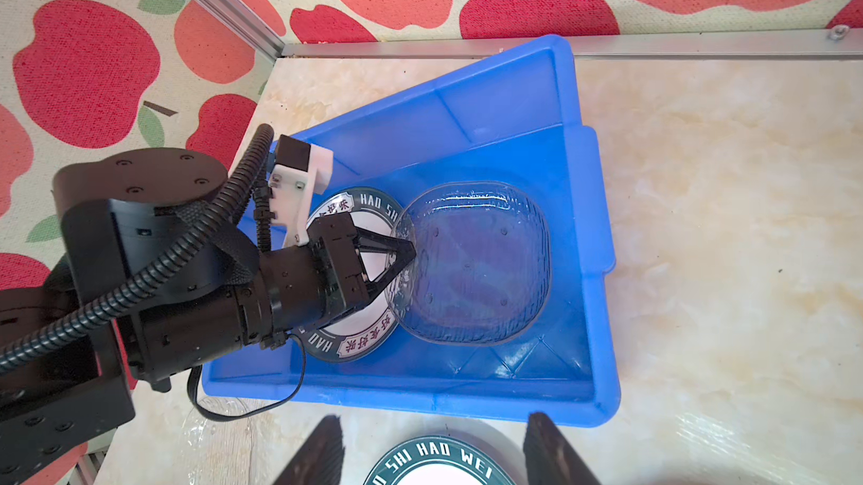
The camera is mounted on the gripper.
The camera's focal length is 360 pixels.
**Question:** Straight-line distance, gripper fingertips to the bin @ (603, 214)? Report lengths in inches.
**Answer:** ~6.5 inches.

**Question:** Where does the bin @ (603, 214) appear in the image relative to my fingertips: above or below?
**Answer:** Above.

